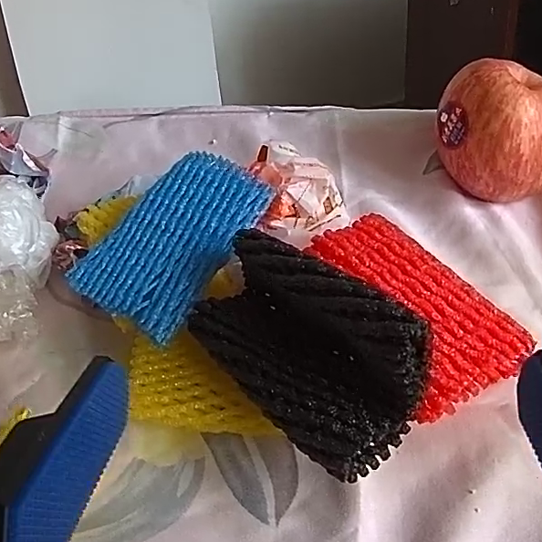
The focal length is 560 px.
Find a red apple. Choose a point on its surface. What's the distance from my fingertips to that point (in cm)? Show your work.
Where the fingertips would meet: at (329, 361), depth: about 12.9 cm
Red apple: at (505, 130), depth: about 28.5 cm
Forward = object depth - fingertip depth = 28.5 - 12.9 = 15.6 cm
Right of the fingertips: about 9.4 cm
Down from the fingertips: about -7.7 cm
Straight-line distance = sqrt(forward^2 + right^2 + down^2) = sqrt(15.6^2 + 9.4^2 + (-7.7)^2) = 19.8 cm
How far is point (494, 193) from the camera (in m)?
0.305
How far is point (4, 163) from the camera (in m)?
0.286
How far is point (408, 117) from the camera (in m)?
0.372
